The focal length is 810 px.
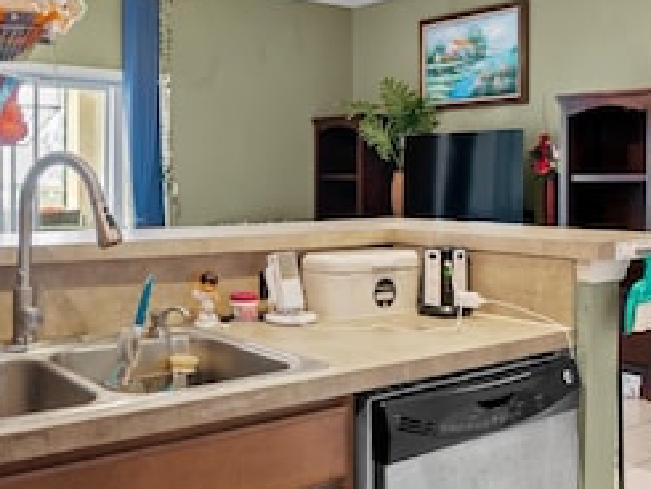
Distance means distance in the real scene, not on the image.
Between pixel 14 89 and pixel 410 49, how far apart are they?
4832 millimetres

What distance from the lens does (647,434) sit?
409 cm

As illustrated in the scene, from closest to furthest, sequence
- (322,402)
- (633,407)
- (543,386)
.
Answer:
(322,402), (543,386), (633,407)

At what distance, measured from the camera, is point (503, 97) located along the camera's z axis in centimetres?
561

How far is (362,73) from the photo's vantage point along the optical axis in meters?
6.72

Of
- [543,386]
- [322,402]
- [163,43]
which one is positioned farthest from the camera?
[163,43]

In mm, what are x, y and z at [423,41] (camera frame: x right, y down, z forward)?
(742, -1573, 6136)

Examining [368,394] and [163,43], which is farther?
[163,43]

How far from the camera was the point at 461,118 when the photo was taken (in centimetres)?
592

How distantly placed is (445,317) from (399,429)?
579mm

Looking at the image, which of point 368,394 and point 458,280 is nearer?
point 368,394

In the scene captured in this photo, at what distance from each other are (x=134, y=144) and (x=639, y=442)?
11.6 feet

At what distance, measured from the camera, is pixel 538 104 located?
5441mm

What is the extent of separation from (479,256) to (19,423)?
1316 mm

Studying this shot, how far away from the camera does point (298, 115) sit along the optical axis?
650cm

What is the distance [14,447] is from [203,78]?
16.3 feet

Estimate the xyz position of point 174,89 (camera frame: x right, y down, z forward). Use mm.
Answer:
(-1110, -1138, 5720)

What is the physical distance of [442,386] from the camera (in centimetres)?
167

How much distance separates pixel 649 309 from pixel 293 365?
52.3 inches

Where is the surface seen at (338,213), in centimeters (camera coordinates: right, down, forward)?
(9, -27, 659)

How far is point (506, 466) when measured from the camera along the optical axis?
175 cm

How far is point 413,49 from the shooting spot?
623 cm

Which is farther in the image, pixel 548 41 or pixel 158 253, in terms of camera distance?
pixel 548 41
